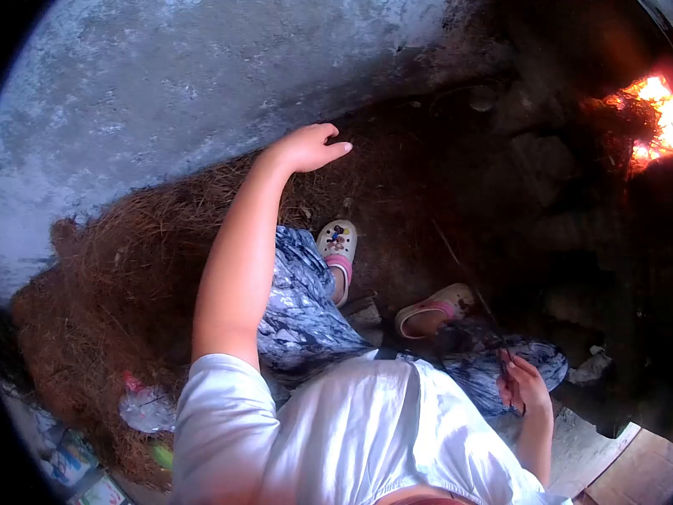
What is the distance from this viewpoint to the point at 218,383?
198mm

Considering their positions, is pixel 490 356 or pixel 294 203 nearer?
pixel 490 356

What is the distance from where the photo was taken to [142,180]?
0.646m

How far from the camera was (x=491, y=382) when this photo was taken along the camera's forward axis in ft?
1.296

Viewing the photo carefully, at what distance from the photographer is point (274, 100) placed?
1.905 ft

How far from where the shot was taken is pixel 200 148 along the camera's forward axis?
64.8 cm

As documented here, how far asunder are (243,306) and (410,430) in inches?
8.38

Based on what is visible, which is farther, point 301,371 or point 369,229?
point 369,229

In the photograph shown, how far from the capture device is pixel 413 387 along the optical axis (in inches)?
9.82

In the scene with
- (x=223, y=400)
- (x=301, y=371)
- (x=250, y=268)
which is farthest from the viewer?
(x=301, y=371)

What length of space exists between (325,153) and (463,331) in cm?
51.5

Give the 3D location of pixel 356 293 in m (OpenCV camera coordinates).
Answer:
(0.060, 0.127, 0.793)

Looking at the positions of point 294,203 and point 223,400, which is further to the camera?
point 294,203

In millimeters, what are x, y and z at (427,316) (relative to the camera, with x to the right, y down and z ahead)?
(251, 180, 673)

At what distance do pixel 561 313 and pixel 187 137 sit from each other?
4.257 ft

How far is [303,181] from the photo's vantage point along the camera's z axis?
0.782 metres

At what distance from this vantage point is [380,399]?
0.751ft

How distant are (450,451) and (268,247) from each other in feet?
0.974

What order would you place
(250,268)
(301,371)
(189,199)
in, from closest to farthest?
1. (250,268)
2. (301,371)
3. (189,199)

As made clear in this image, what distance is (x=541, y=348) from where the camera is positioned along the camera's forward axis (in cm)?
38.3

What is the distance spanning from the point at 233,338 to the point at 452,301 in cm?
61.6

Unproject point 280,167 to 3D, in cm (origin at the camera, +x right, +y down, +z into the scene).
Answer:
(-6.4, -9.3, 27.1)

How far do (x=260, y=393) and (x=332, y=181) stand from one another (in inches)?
25.67
